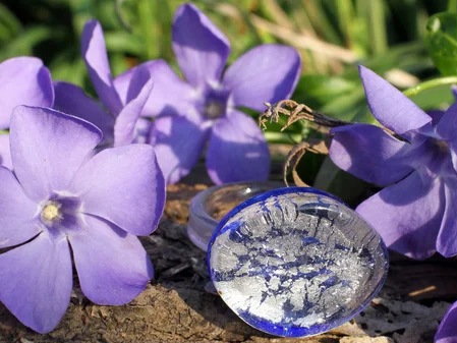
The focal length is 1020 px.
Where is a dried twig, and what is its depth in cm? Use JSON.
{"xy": [296, 115], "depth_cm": 16.4}
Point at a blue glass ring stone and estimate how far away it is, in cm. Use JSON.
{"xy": [295, 261], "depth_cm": 16.1}
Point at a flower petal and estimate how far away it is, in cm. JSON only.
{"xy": [49, 149], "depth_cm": 16.5}
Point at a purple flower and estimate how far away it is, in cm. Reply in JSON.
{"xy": [429, 175], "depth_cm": 17.3}
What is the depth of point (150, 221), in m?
0.17
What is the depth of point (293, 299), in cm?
16.2
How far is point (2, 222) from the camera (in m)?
0.17
